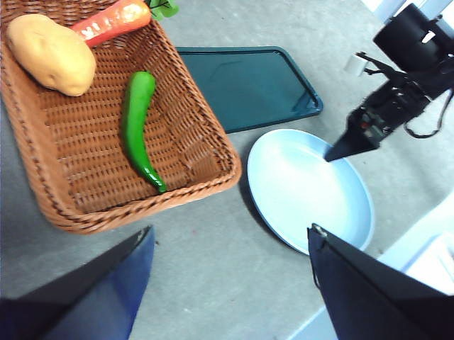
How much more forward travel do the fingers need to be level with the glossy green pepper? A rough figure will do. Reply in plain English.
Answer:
Around 236 millimetres forward.
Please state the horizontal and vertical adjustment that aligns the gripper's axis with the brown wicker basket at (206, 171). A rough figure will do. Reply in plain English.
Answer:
Go 29 millimetres left and 59 millimetres down.
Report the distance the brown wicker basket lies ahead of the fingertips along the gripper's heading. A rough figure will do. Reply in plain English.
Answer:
Close to 231 millimetres.
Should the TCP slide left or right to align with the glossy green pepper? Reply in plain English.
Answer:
Left!
